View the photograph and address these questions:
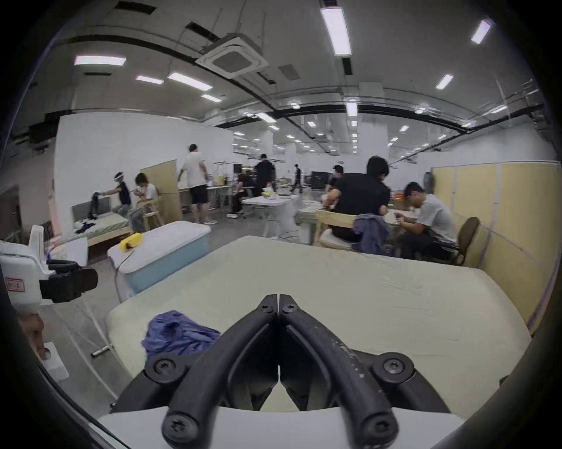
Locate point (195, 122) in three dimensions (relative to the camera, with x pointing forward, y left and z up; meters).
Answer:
(4.528, 2.950, 3.540)

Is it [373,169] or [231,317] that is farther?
[373,169]

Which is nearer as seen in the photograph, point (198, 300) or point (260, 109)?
point (198, 300)

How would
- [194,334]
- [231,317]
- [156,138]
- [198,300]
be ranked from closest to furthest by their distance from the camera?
[194,334]
[231,317]
[198,300]
[156,138]

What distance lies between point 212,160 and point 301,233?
471.4 centimetres

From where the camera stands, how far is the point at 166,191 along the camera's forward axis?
2855 millimetres

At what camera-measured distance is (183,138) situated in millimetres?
4212

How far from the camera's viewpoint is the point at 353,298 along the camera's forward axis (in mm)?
612

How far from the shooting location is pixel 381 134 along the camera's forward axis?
4.898 m

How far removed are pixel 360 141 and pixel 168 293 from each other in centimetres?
686.8

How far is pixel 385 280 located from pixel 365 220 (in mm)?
455

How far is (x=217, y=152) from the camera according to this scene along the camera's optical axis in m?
5.603

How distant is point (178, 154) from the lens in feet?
13.613

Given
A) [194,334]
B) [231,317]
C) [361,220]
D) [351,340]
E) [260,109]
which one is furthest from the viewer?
[260,109]

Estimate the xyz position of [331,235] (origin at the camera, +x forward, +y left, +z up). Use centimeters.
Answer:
(145.8, -45.2, -9.1)

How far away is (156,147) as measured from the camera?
345.9cm

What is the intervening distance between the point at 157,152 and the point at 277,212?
163.68 inches

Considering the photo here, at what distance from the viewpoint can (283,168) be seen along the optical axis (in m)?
7.524

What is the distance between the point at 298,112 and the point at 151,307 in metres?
6.886

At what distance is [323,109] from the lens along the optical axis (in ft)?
16.401

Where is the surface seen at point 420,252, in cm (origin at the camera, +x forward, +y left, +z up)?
(113.8, -124.8, -24.6)

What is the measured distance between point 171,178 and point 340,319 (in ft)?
11.482

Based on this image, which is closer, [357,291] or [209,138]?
[357,291]
